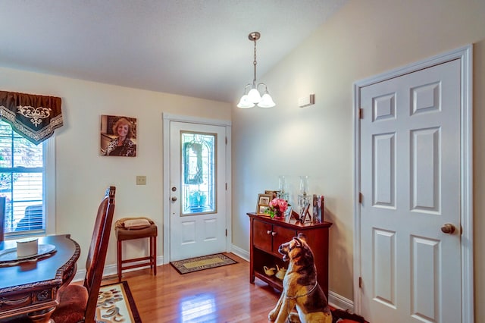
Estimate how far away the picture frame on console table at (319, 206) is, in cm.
254.7
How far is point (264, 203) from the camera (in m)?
3.07
